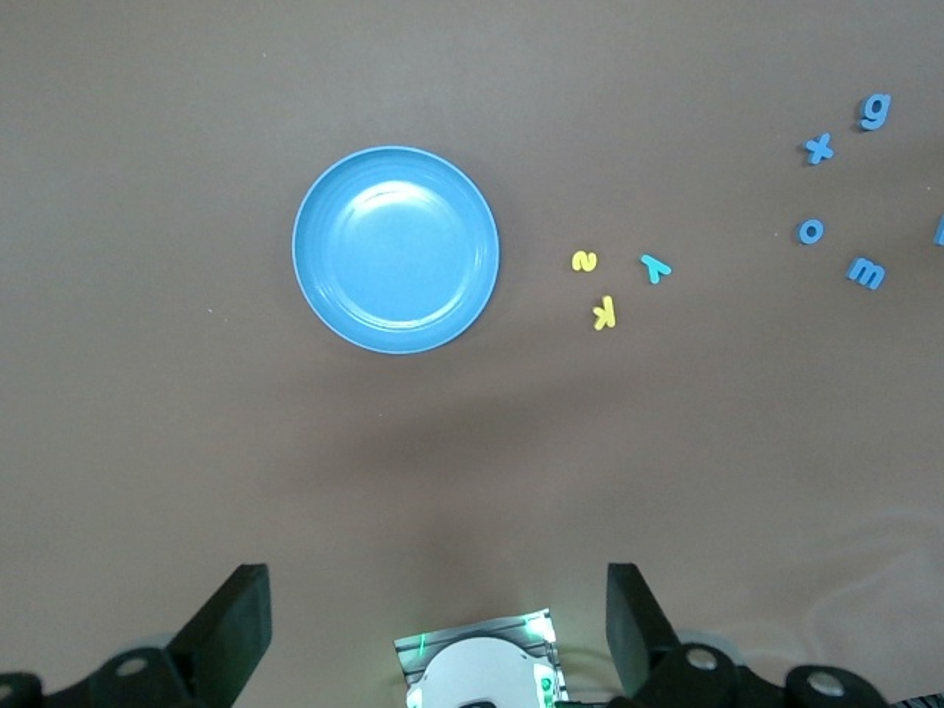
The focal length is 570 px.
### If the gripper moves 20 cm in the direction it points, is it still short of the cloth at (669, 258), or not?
No cloth visible.

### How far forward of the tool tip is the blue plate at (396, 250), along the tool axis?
41.5 cm.

